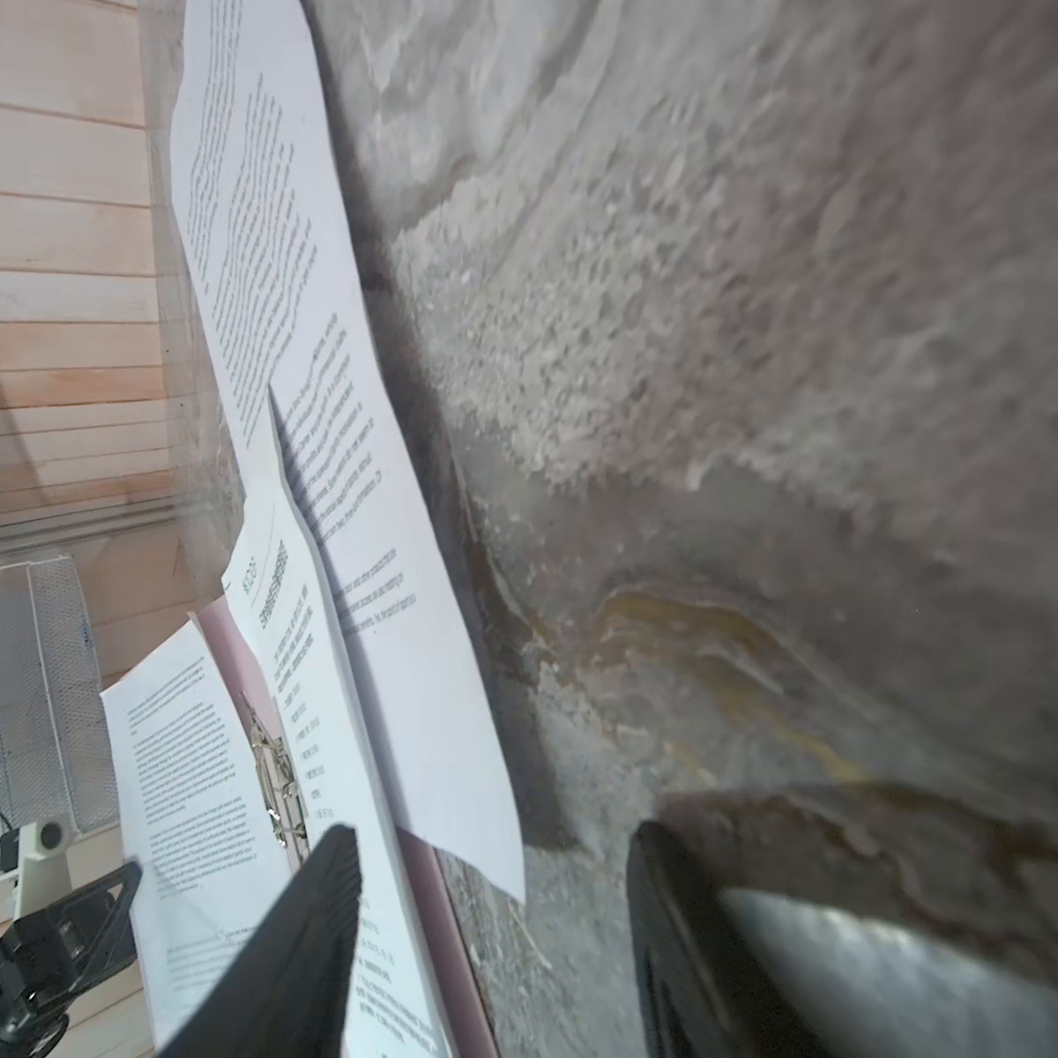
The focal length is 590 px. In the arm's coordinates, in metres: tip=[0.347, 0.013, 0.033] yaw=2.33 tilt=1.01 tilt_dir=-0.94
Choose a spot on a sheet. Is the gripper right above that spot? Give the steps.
Sheet: pixel (257, 192)
Going straight down, the gripper lands at: (591, 797)
Error right in the image ≈ -0.178 m
Error up in the image ≈ 0.108 m
Image right, in the arm's axes = (cos(yaw), sin(yaw)) = (cos(2.33), sin(2.33)) = (-0.688, 0.725)
Image up, in the arm's axes = (-sin(yaw), cos(yaw)) = (-0.725, -0.688)
Move = error right * image right + error up * image up = -0.178 * (-0.688, 0.725) + 0.108 * (-0.725, -0.688) = (0.044, -0.203) m
New position = tip + move = (0.347, 0.013) + (0.044, -0.203) = (0.391, -0.190) m
Distance to move = sqrt(0.044^2 + (-0.203)^2) = 0.208 m
Lined up (within 0.02 m)? 0.208 >= 0.02, so no
